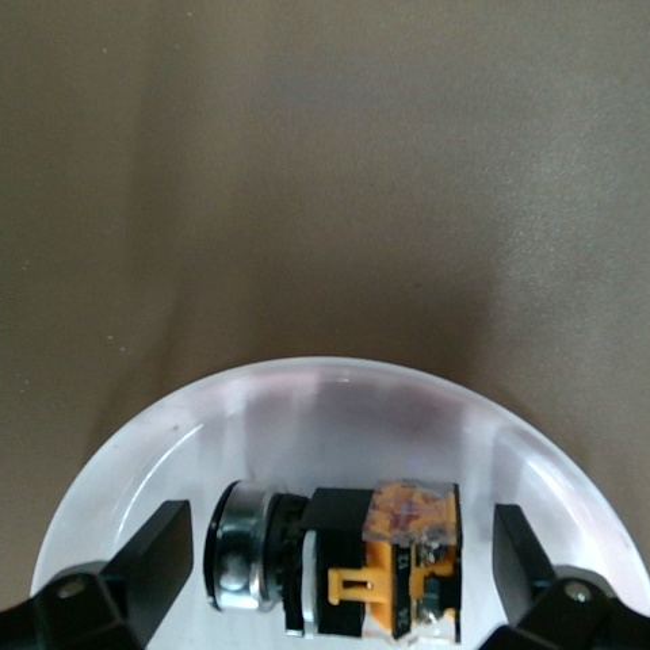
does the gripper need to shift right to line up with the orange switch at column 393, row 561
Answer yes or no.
Yes
